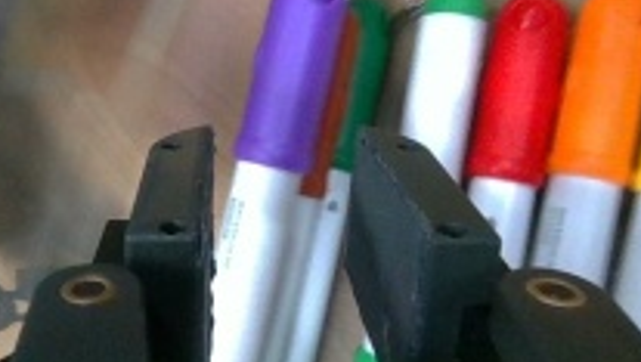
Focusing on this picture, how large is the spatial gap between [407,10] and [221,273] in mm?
95

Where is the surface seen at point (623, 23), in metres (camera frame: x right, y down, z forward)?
(0.068, -0.036, 0.163)

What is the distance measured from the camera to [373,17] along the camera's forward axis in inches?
6.94

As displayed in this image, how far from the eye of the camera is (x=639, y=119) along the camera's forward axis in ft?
0.54

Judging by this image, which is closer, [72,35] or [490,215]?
[490,215]

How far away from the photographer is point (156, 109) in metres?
0.21

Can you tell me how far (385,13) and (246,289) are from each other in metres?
0.08

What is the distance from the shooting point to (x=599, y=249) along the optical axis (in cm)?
16.1

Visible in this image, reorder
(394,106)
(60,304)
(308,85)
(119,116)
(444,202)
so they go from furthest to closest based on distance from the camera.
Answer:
(119,116) > (394,106) > (308,85) > (444,202) > (60,304)

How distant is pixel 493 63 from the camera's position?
17.2cm

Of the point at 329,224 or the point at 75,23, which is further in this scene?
the point at 75,23

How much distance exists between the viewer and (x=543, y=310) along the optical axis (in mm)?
70

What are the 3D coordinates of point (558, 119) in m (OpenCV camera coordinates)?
(0.055, -0.015, 0.167)

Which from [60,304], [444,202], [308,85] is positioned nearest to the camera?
[60,304]

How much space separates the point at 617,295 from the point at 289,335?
0.07 metres

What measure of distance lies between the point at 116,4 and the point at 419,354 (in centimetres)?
17.5

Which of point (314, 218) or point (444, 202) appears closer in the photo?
point (444, 202)

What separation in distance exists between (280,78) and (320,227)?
0.04 metres

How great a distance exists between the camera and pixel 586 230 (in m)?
0.16

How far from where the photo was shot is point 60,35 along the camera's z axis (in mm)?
220

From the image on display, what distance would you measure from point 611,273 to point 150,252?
12.7cm

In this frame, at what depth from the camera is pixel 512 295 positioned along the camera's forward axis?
73mm

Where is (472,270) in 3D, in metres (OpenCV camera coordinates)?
(0.016, 0.010, 0.078)
